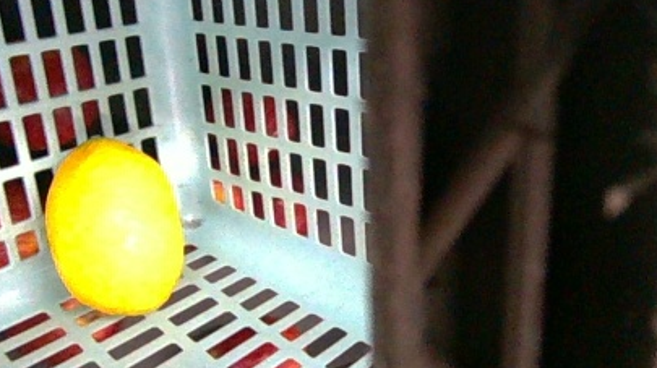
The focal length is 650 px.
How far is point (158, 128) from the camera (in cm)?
33.6
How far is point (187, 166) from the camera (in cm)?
35.2
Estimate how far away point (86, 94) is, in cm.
30.4
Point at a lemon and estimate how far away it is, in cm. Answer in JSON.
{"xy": [112, 226], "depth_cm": 28.2}
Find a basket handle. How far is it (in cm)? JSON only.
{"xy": [274, 39], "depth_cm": 29.1}
